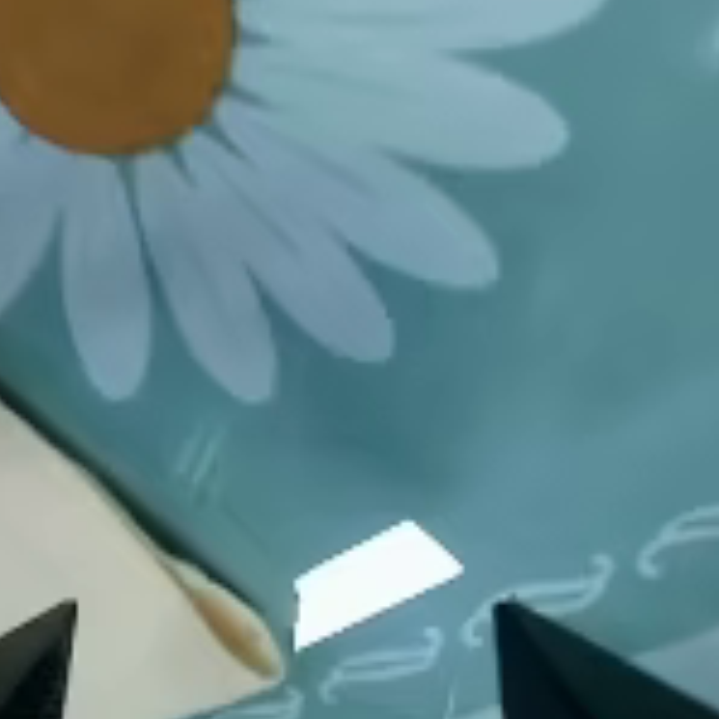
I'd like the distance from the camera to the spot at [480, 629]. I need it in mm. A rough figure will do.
227 mm

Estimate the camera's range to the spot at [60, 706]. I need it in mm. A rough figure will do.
179 mm

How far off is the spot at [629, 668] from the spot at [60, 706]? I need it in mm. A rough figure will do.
91 mm

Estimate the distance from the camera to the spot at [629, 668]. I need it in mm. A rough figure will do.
165 mm

